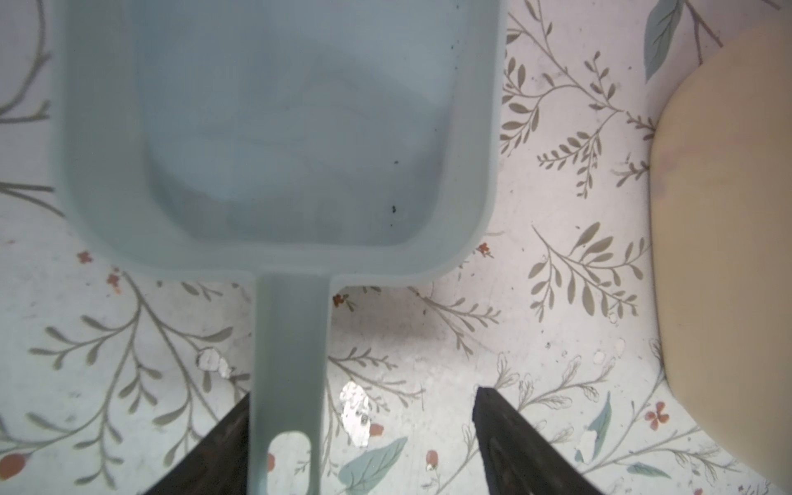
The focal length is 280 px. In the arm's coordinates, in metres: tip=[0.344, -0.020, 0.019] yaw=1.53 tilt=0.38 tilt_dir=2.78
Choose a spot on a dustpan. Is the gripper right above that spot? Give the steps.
Dustpan: at (273, 140)
Going straight down, the gripper lands at: (363, 373)
Gap right in the picture ≈ -0.031 m
Gap up in the picture ≈ 0.085 m
Picture right, in the arm's axes = (cos(yaw), sin(yaw)) = (cos(1.53), sin(1.53)) = (0.041, 0.999)
Picture up, in the arm's axes = (-sin(yaw), cos(yaw)) = (-0.999, 0.041)
Move = gap right × picture right + gap up × picture up = -0.031 × (0.041, 0.999) + 0.085 × (-0.999, 0.041) = (-0.086, -0.027) m
Goal = tip + move = (0.344, -0.020) + (-0.086, -0.027) = (0.258, -0.047) m
Distance to move = √((-0.086)² + (-0.027)²) = 0.090 m
Lined up (within 0.02 m)? 0.090 ≥ 0.02, so no
